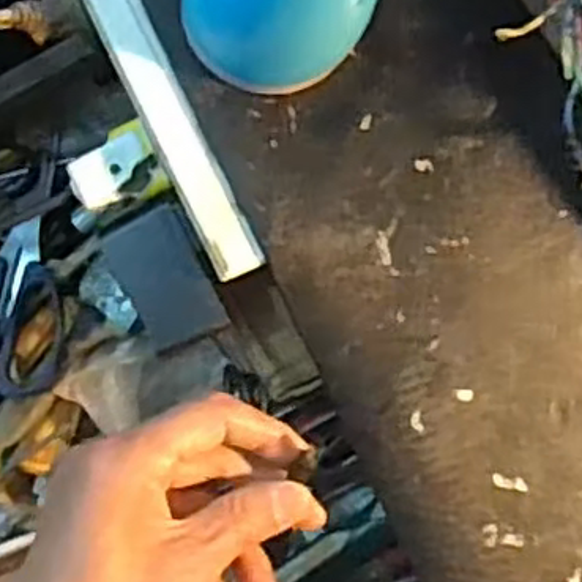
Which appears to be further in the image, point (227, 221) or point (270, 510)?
point (227, 221)

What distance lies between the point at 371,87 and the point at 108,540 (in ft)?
0.788

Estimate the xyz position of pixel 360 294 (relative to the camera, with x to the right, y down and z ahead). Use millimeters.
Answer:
(31, 1, 471)

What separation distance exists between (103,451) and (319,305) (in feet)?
0.447

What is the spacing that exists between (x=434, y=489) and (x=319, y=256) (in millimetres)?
119

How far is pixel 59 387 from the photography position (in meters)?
0.574

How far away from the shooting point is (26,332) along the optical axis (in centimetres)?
60.5

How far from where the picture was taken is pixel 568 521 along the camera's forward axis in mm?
485

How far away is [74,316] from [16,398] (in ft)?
0.199

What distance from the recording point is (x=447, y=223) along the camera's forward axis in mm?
477

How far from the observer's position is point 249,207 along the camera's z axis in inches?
18.17

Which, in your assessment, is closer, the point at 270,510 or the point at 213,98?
the point at 270,510

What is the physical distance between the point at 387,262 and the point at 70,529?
0.629ft

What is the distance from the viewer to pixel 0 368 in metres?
0.563

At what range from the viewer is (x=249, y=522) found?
0.410 meters

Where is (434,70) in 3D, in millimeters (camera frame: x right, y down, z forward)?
(68, -106, 474)

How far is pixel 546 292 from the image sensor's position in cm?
48.1

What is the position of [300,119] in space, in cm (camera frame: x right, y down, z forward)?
(0.4, -8.2, 46.5)

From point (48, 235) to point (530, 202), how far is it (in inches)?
11.63

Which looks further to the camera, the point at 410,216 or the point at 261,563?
the point at 410,216

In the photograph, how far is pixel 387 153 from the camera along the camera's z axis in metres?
0.473
